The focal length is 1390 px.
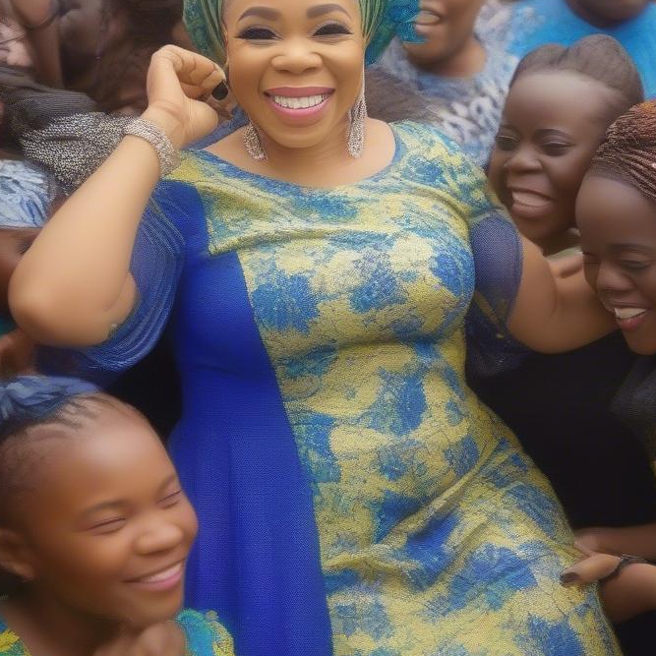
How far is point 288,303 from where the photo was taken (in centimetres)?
218

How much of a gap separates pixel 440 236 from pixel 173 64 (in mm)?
544

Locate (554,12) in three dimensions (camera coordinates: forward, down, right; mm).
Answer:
(3428, -787, 564)

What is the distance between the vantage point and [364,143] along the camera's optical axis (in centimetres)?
241

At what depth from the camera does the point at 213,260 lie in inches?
88.0

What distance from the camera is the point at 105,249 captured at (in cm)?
205

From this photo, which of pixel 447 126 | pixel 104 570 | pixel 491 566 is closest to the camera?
pixel 104 570

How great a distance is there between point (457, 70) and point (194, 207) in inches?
54.0

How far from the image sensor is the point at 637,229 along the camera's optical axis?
7.00 feet

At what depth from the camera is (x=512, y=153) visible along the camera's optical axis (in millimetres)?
2625

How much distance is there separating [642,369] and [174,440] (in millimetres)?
786

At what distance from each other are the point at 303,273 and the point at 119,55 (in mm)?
1007

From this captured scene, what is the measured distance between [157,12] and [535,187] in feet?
3.08

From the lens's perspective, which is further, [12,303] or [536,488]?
[536,488]

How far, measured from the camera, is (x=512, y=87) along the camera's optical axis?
2.62m

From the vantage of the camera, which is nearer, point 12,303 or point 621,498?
point 12,303

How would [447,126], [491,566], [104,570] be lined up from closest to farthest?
[104,570], [491,566], [447,126]

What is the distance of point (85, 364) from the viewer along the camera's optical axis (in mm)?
2188

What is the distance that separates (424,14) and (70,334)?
1.64 meters

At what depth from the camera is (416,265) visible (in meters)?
2.22

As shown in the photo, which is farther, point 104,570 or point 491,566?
point 491,566

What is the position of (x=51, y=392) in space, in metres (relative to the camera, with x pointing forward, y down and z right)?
(1.98, 0.09, -0.39)

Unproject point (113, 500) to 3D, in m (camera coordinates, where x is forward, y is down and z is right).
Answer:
(1.89, 0.23, -0.29)
